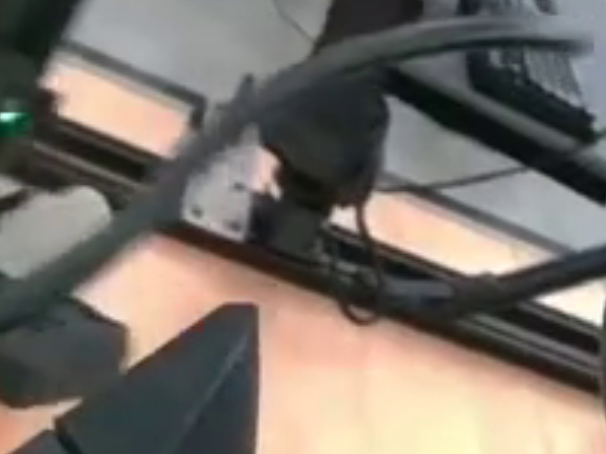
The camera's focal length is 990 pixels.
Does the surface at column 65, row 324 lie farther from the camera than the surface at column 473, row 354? Nope.
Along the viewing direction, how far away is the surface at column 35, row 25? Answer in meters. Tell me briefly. About 0.281 metres.
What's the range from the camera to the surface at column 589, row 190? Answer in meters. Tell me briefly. Looks like 1.079 metres.
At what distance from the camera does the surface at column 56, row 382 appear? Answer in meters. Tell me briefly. 0.273 metres, roughly.
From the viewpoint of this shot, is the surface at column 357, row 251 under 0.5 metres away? Nope.
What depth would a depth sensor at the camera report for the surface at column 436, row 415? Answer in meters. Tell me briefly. It's roughly 0.729 metres from the lens.
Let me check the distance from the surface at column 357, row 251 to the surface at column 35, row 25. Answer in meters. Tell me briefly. Roughly 0.552 metres in a straight line.
